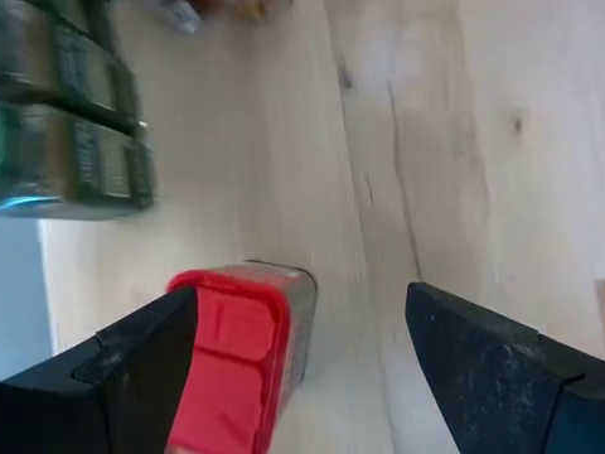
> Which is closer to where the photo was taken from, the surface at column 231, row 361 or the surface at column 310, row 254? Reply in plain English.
Of the surface at column 310, row 254 and the surface at column 231, row 361, the one nearer the lens is the surface at column 231, row 361.
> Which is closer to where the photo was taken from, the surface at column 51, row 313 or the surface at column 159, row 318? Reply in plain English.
Of the surface at column 159, row 318 and the surface at column 51, row 313, the one nearer the lens is the surface at column 159, row 318.
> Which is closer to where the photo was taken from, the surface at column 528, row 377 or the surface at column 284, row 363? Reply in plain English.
Of the surface at column 284, row 363 and the surface at column 528, row 377, the one nearer the lens is the surface at column 528, row 377.
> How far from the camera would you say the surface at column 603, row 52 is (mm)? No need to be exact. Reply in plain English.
The image puts the surface at column 603, row 52 at a depth of 234mm.
